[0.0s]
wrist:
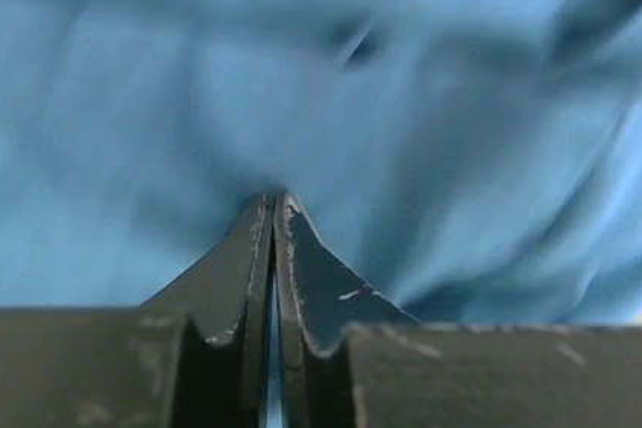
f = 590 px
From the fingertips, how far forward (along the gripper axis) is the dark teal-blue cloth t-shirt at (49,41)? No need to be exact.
2 cm

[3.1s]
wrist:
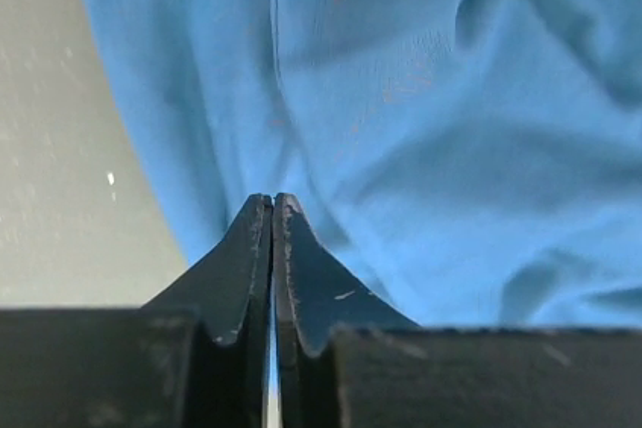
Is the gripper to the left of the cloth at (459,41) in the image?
yes

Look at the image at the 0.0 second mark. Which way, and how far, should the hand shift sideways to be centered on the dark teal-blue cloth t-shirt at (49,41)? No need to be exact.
5 cm to the left

